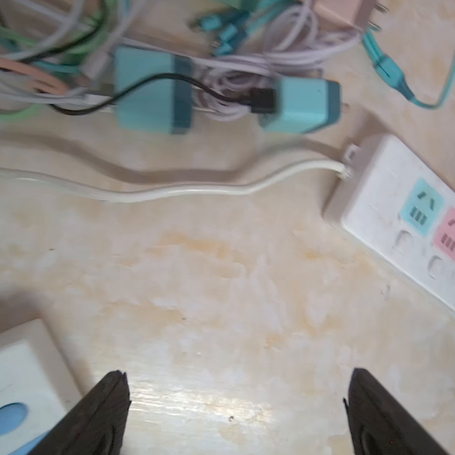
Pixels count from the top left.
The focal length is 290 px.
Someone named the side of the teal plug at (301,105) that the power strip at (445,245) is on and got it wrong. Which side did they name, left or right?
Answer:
left
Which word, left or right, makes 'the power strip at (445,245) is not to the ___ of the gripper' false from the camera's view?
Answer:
right
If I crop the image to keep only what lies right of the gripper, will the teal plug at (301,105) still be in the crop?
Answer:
yes
